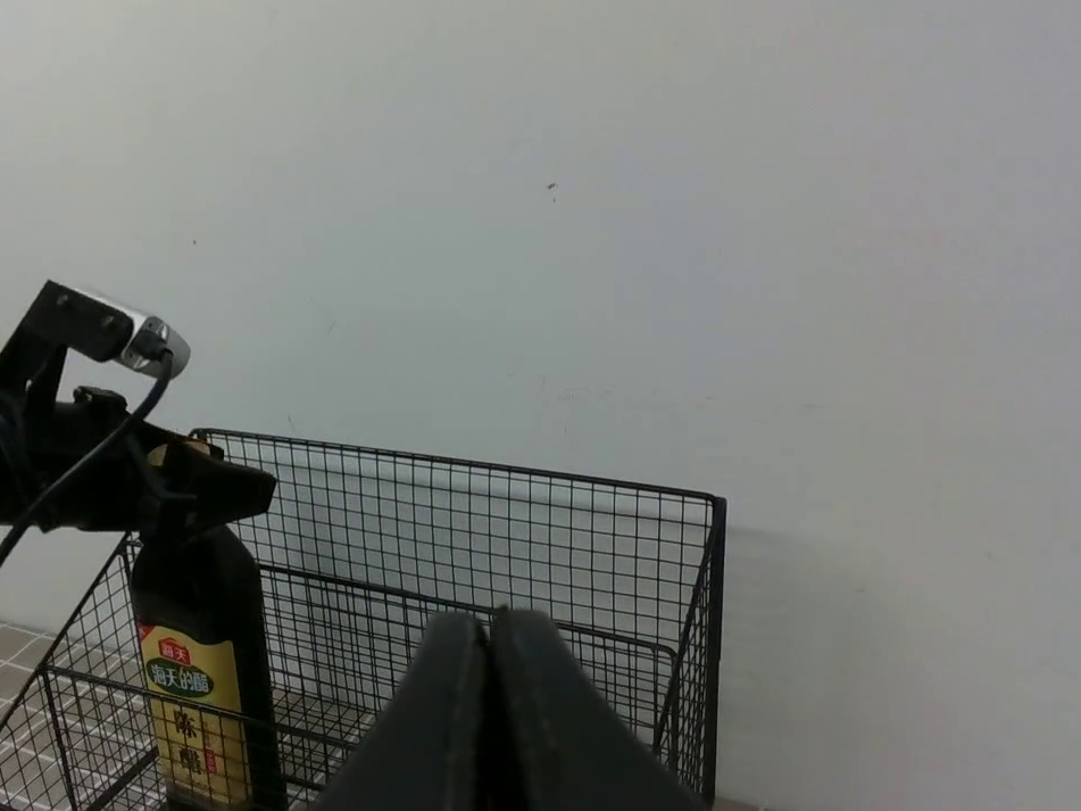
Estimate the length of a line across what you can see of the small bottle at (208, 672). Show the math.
Actual size ≈ 7.2 cm
Endpoints: (145, 680), (268, 665)
Size in pixels = √((268 − 145)² + (680 − 665)²) = 124 px
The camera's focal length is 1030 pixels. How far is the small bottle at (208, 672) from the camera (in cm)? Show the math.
Depth = focal length × actual size ÷ size in pixels = 1030 × 7.2 ÷ 124 = 59.8 cm
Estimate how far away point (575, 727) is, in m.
0.088
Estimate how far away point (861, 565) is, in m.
0.592
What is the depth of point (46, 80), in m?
0.744
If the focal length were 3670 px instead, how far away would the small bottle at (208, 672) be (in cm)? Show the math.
Depth = focal length × actual size ÷ size in pixels = 3670 × 7.2 ÷ 124 = 213.1 cm
